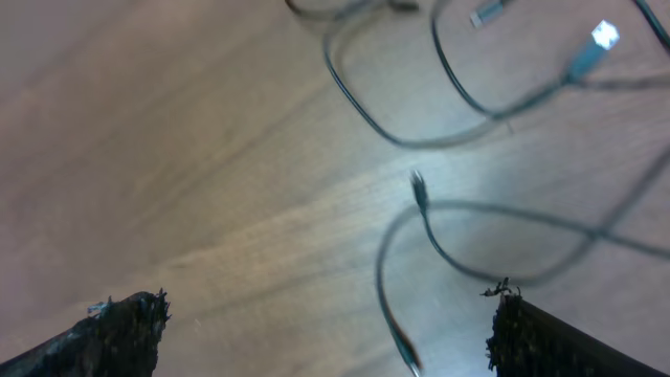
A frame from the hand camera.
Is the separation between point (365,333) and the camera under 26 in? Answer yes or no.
Yes

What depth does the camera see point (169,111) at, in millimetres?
453 mm

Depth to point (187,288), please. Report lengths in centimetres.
42.7 cm

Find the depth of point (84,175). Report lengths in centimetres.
50.2 cm

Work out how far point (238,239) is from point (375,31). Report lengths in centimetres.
28.1 cm

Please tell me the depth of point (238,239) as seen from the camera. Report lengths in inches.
16.0 in

